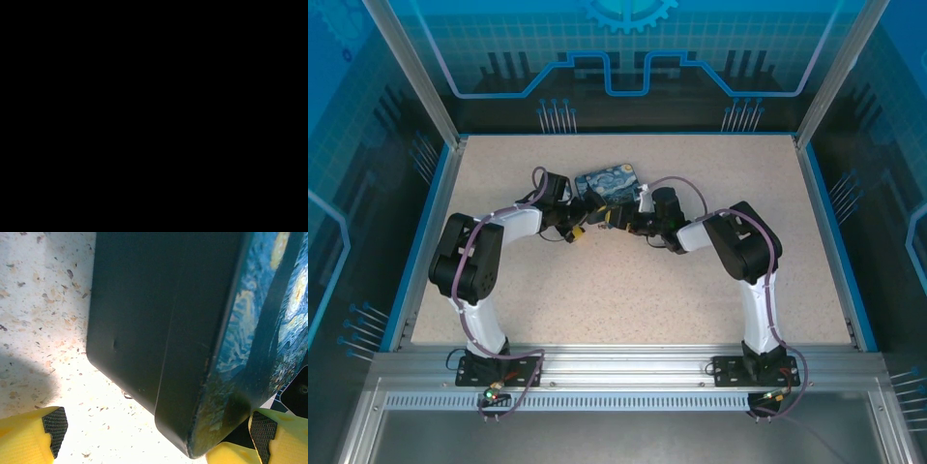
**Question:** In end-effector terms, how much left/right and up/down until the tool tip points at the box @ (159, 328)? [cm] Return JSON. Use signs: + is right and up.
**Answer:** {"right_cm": 0.1, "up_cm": 5.0}

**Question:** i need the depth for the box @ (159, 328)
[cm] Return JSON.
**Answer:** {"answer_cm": 6.1}

